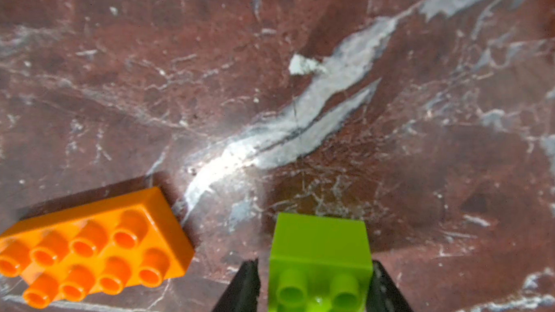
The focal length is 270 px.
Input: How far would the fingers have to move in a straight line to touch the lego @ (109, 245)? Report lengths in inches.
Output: 2.8 inches.
